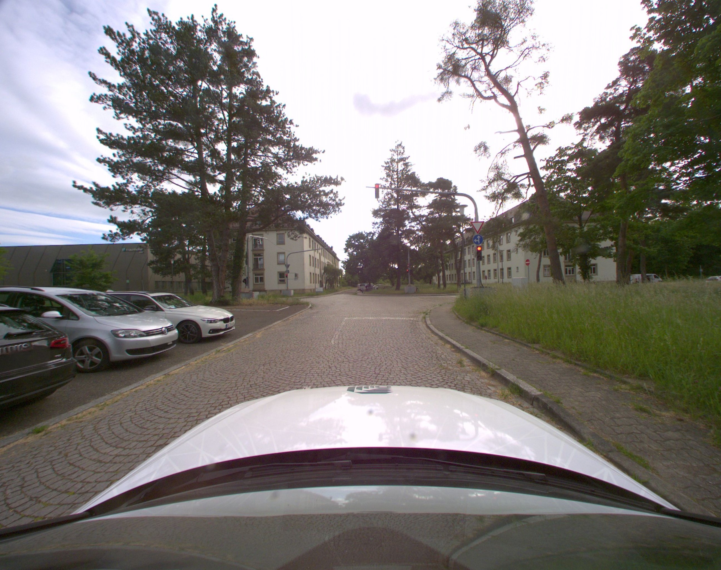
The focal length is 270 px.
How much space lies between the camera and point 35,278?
160ft

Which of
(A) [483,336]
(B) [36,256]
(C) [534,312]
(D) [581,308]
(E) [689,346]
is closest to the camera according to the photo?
(E) [689,346]

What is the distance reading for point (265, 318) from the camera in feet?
43.2

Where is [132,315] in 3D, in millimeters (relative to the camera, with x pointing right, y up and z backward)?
(-5202, -708, -6030)

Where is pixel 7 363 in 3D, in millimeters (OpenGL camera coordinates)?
(-4147, -910, -3127)

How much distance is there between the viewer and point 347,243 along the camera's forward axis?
191ft

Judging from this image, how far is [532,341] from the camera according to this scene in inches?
232

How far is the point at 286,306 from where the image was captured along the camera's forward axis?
65.9 feet

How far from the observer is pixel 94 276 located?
35449 mm

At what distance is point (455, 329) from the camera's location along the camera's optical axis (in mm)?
8481

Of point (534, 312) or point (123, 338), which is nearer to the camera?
point (123, 338)

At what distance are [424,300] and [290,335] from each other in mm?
17657

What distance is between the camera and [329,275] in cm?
6767

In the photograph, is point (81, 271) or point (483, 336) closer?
point (483, 336)

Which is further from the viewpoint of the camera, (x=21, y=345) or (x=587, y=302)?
(x=587, y=302)

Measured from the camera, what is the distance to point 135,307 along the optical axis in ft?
21.9

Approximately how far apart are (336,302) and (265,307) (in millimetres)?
6833

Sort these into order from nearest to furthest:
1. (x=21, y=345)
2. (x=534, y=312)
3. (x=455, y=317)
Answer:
(x=21, y=345), (x=534, y=312), (x=455, y=317)

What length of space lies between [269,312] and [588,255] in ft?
90.2

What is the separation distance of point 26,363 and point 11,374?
143 mm

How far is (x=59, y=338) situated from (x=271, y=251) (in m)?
47.4

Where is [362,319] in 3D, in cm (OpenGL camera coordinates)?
(-15, -157, -1170)

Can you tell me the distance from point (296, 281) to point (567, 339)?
46778mm
